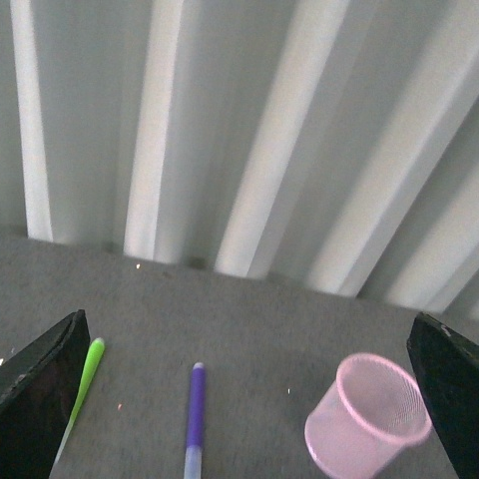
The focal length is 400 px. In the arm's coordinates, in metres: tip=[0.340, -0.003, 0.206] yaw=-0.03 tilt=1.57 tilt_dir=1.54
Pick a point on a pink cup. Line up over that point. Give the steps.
Pink cup: pixel (373, 436)
Spot straight below the gripper: below the picture
Error right in the picture ≈ 0.177 m
Error up in the picture ≈ 0.132 m
Picture right, in the arm's axes = (cos(yaw), sin(yaw)) = (cos(-0.03), sin(-0.03)) = (1.000, -0.030)
Picture up, in the arm's axes = (-sin(yaw), cos(yaw)) = (0.030, 1.000)
Move = error right * picture right + error up * picture up = 0.177 * (1.000, -0.030) + 0.132 * (0.030, 1.000) = (0.181, 0.127) m
Goal = tip + move = (0.340, -0.003) + (0.181, 0.127) = (0.521, 0.124) m
Distance to move = sqrt(0.181^2 + 0.127^2) = 0.221 m
Lined up to begin with (within 0.02 m)? 0.221 >= 0.02, so no
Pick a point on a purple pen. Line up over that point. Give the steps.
Purple pen: pixel (199, 374)
Spot straight below the gripper: below the picture
Error right in the picture ≈ 0.038 m
Error up in the picture ≈ 0.239 m
Picture right, in the arm's axes = (cos(yaw), sin(yaw)) = (cos(-0.03), sin(-0.03)) = (1.000, -0.030)
Picture up, in the arm's axes = (-sin(yaw), cos(yaw)) = (0.030, 1.000)
Move = error right * picture right + error up * picture up = 0.038 * (1.000, -0.030) + 0.239 * (0.030, 1.000) = (0.045, 0.238) m
Goal = tip + move = (0.340, -0.003) + (0.045, 0.238) = (0.385, 0.235) m
Distance to move = sqrt(0.045^2 + 0.238^2) = 0.242 m
Lined up to begin with (within 0.02 m)? 0.242 >= 0.02, so no
